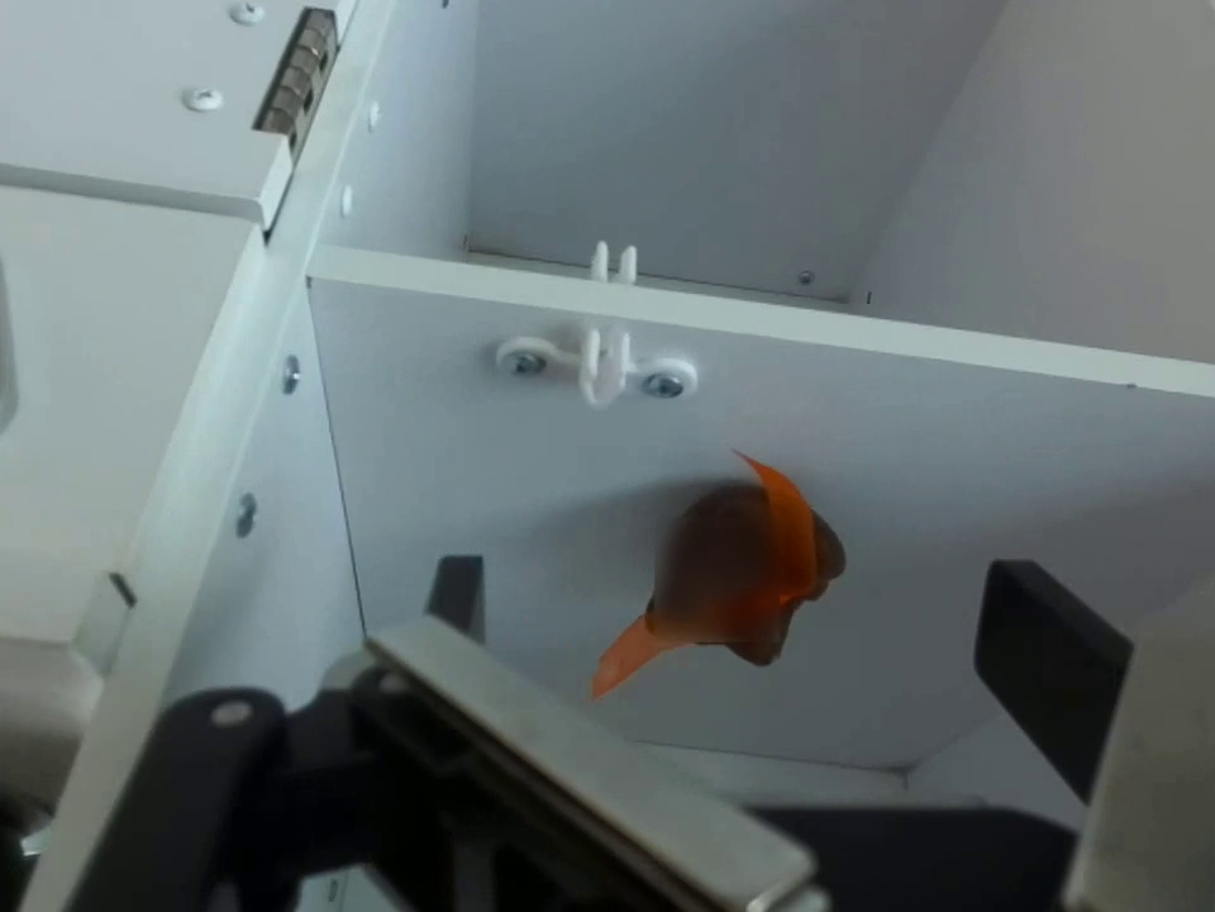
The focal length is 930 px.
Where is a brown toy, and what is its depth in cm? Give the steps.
Pixel: (720, 570)
Opposite edges: (659, 562), (779, 654)
Span in the image = √((779 − 659)² + (654 − 562)²) = 151 px
Physical span ≈ 3.7 cm
Distance = focal length × physical span ÷ span in the image = 930 × 3.7 ÷ 151 = 22.8 cm
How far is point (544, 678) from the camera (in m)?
0.355
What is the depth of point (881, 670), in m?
0.324
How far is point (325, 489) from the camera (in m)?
0.230
